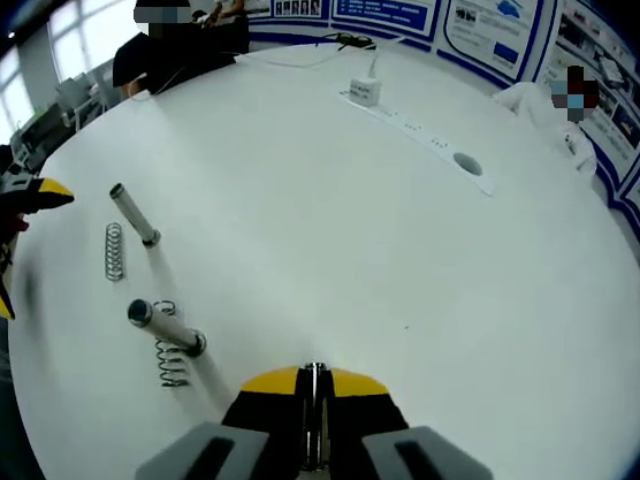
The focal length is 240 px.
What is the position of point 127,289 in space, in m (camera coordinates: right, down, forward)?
(-0.141, 0.034, 0.133)

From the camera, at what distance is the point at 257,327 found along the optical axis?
0.129 metres

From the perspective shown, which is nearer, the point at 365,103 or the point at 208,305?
the point at 208,305

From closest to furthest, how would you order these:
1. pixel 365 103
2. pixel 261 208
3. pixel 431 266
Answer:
pixel 431 266
pixel 261 208
pixel 365 103

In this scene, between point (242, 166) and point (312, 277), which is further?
point (242, 166)

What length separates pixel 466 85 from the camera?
54.2cm

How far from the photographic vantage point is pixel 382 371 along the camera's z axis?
118 millimetres

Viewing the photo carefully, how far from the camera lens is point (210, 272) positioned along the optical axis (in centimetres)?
14.7

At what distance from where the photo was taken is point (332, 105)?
0.296 meters

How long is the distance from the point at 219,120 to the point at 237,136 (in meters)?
0.061

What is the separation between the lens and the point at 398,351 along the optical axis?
0.124 metres

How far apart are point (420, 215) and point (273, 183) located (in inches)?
4.89

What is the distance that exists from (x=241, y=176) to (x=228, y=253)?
7.9 cm

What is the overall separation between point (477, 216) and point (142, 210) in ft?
1.010

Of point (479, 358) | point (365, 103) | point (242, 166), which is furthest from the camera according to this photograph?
point (365, 103)

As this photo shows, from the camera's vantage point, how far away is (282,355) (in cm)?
12.1

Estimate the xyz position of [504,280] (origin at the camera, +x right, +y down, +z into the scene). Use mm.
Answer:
(152, 30, 155)

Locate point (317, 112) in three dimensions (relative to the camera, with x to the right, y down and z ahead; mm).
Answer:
(-3, -164, 280)

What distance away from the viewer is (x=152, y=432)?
82mm

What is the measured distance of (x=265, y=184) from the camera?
7.68 inches

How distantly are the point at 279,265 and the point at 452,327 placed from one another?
12.1 cm

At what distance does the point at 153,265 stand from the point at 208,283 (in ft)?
0.168
